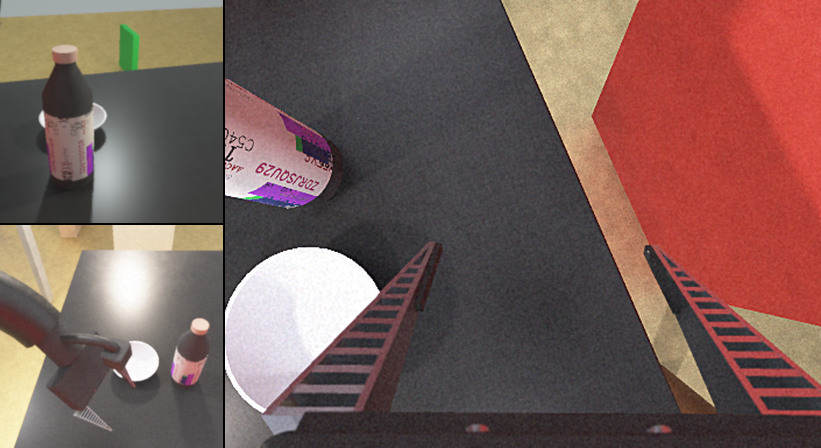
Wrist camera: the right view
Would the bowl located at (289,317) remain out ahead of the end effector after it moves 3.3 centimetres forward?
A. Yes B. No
A

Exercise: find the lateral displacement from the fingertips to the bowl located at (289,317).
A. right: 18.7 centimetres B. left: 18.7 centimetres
B

